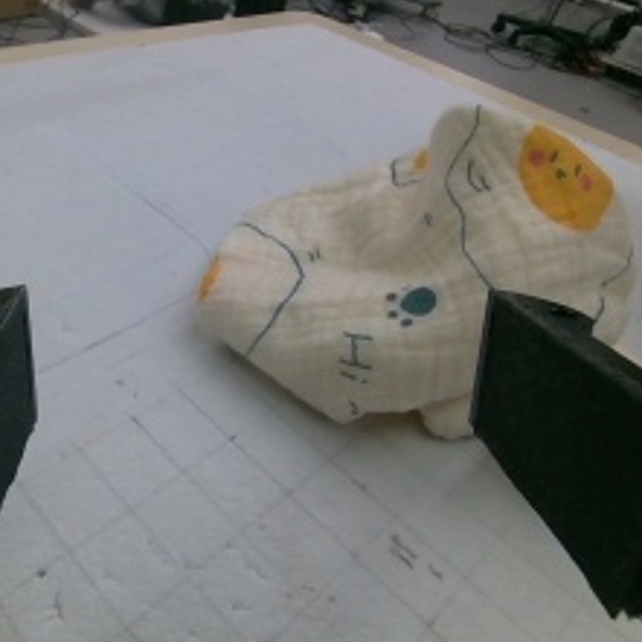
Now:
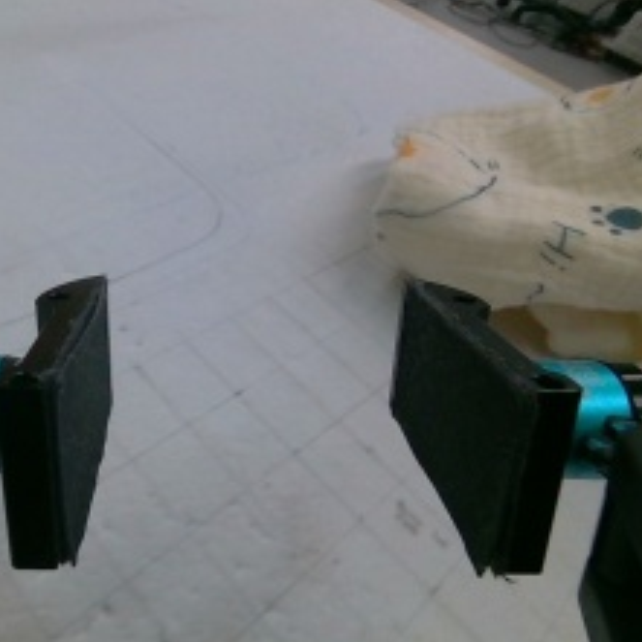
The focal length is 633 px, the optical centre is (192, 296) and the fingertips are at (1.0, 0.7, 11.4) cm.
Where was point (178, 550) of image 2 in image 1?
[176, 595]
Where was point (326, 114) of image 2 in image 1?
[315, 159]
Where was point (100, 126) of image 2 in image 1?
[95, 188]
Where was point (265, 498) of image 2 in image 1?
[260, 539]
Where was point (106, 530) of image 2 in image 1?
[106, 578]
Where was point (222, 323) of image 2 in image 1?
[214, 372]
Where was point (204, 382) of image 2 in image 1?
[199, 429]
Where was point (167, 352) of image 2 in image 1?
[162, 403]
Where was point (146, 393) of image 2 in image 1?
[143, 443]
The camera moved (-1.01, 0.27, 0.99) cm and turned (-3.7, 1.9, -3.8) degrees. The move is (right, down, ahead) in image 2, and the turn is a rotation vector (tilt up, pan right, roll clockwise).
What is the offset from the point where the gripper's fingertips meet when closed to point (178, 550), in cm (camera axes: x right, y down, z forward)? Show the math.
Match in image 1: (176, 595)
Lens distortion: small
Without the rotation = (176, 595) rotated by (3.7, -1.9, 3.8) degrees = (138, 545)
Disparity in x = 138 − 178 = -40 px
Pixels from centre = 138 − 192 = -54 px
Depth = (focal length × move right − pixels from centre × move ahead) / disparity = (633 × (-1.01) − (-54) × 0.99) / (-40) = (-639.33 − (-53.46)) / (-40) = -585.87 / (-40) = 14.6 cm
Right of the camera = (x − centre x) × depth / focal length = (178 − 192) × 14.6 / 633 = -0.3 cm
Down from the camera = (y − centre y) × depth / focal length = (550 − 296) × 14.6 / 633 = 5.9 cm
From the fingertips = (right, down, depth) − fingertips = (-0.3, 5.9, 14.6) − (1.0, 0.7, 11.4) = (-1.3, 5.2, 3.2) cm
If I closed now, would that point be between the fingertips? no
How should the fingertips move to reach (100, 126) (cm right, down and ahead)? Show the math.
Match in image 1: (95, 188)
Lens distortion: small
Without the rotation = (95, 188) rotated by (3.7, -1.9, 3.8) degrees = (81, 138)
Disparity in x = 81 − 100 = -19 px
Pixels from centre = 81 − 192 = -111 px
Depth = (focal length × move right − pixels from centre × move ahead) / disparity = (633 × (-1.01) − (-111) × 0.99) / (-19) = (-639.33 − (-109.89)) / (-19) = -529.44 / (-19) = 27.9 cm
Right of the camera = (x − centre x) × depth / focal length = (100 − 192) × 27.9 / 633 = -4.1 cm
Down from the camera = (y − centre y) × depth / focal length = (126 − 296) × 27.9 / 633 = -7.5 cm
From the fingertips = (right, down, depth) − fingertips = (-4.1, -7.5, 27.9) − (1.0, 0.7, 11.4) = (-5.1, -8.2, 16.5) cm
If I closed now, would that point be between the fingertips? no
